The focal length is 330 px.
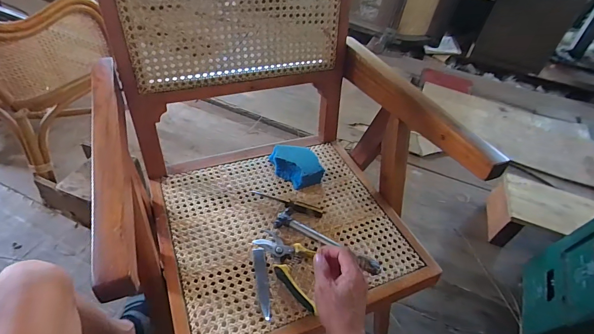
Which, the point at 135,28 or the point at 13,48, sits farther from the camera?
the point at 13,48

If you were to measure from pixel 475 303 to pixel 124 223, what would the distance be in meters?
1.093

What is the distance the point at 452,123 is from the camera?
578 millimetres

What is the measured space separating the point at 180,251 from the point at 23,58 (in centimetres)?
85.3

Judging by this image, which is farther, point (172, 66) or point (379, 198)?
point (379, 198)

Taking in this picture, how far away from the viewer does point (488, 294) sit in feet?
3.713

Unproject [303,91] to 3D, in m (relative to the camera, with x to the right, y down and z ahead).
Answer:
(0.033, -0.366, 1.618)

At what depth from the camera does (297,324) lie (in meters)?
0.568

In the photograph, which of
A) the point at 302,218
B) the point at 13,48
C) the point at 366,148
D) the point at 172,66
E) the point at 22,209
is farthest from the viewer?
the point at 22,209

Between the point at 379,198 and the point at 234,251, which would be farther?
the point at 379,198

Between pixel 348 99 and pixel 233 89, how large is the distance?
97.4 centimetres

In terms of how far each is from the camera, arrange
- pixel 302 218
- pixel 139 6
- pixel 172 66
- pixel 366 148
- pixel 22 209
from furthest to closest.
pixel 22 209 > pixel 366 148 > pixel 302 218 > pixel 172 66 > pixel 139 6

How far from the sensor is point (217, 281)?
61.2 cm

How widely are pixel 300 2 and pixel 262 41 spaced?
0.375 feet

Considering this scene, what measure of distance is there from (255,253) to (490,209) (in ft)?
3.682

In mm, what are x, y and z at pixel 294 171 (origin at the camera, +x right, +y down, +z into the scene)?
(-7, 10, 797)

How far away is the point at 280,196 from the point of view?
2.550 ft

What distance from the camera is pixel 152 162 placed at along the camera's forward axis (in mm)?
746

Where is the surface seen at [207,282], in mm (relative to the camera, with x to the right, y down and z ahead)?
(-164, 212, 608)

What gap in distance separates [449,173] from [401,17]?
1.630 m

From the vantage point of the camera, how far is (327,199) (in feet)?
2.578

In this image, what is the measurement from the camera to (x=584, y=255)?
0.943 meters

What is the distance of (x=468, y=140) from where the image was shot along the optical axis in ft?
1.801
